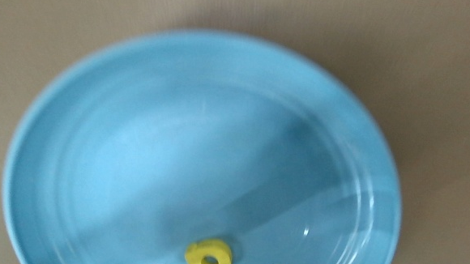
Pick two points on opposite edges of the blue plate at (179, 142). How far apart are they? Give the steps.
Actual span: about 19.1 cm
Edges: (2, 192), (399, 192)
Apparent span = 399 - 2 = 397 px
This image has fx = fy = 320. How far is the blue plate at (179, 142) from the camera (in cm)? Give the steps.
Distance from the camera = focal length * actual span / apparent span = 320 * 19.1 / 397 = 15.4 cm
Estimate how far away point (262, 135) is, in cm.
15.7
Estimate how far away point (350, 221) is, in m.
0.168
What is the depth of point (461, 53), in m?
0.147
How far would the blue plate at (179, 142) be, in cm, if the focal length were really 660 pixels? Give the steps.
Distance from the camera = focal length * actual span / apparent span = 660 * 19.1 / 397 = 31.8 cm
